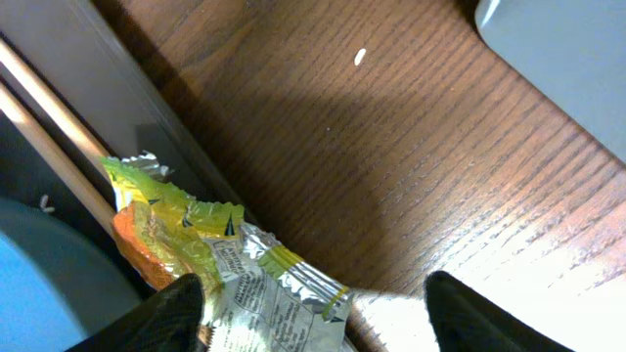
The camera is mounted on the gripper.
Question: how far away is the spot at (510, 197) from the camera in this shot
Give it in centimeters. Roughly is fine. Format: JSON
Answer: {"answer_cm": 12}

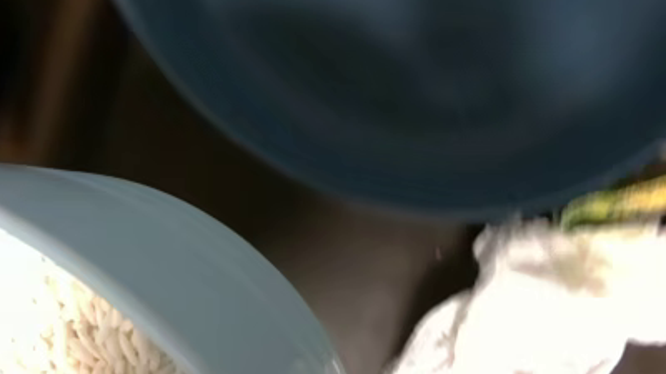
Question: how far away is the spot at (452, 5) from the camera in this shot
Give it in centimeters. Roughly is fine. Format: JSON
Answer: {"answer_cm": 20}

